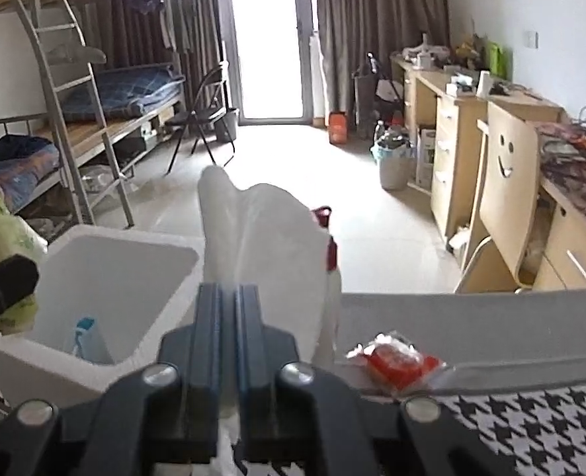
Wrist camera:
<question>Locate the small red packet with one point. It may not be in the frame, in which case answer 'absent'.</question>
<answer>column 397, row 356</answer>
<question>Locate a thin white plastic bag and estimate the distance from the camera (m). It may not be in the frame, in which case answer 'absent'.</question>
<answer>column 265, row 244, 0.16 m</answer>
